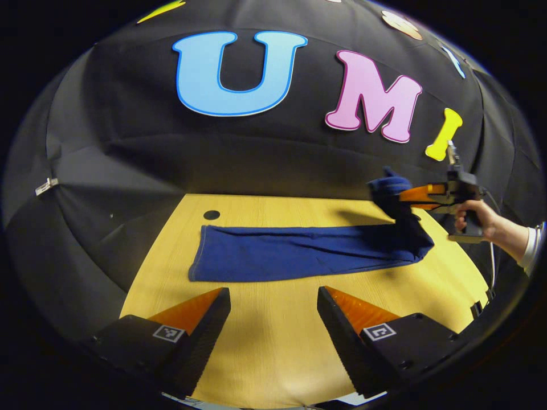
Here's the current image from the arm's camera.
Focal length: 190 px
is the black booth cloth at (249, 154) closer than 83 centimeters to the camera
yes
Which sits further from the lens, the yellow wooden table at (273, 342) or the spot at (283, 123)?
the spot at (283, 123)
How far from the camera would you say the spot at (176, 247) is in cm? Roughly is fine.
~44 centimeters
please estimate depth for the spot at (331, 118)
(Unit: cm) Roughly is fine.
~44 centimeters
Tell me if the spot at (331, 230) is beyond 40 centimeters from the camera.
yes
